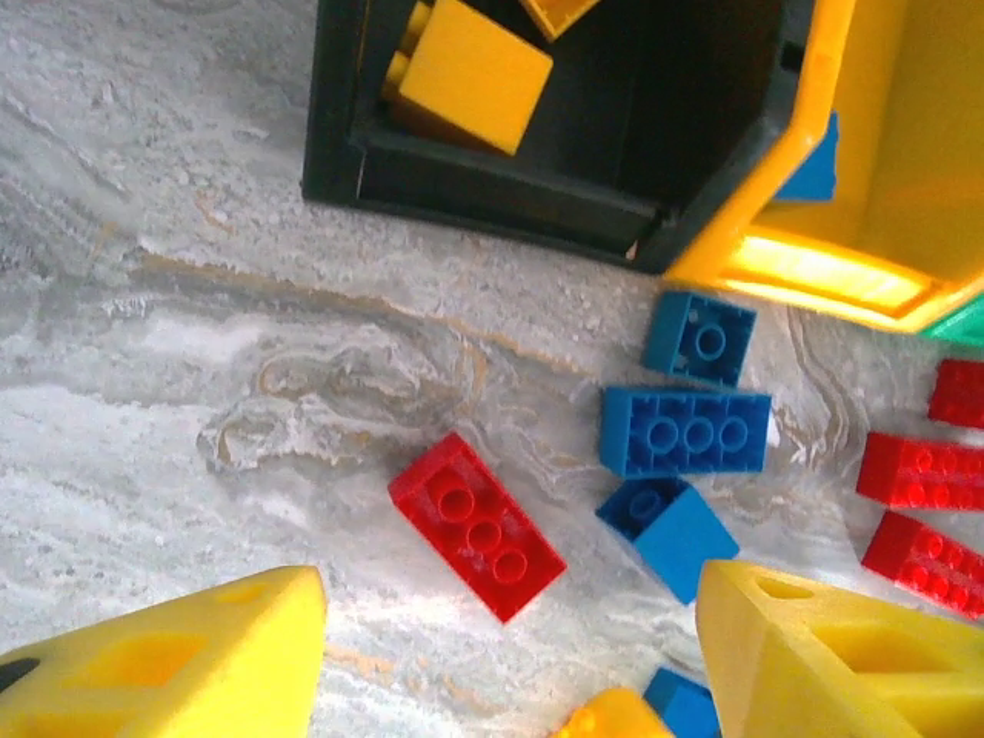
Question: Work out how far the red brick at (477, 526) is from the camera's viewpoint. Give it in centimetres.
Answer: 21.4 cm

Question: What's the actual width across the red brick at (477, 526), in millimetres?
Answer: 31 mm

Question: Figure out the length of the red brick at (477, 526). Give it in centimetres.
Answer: 6.7 cm

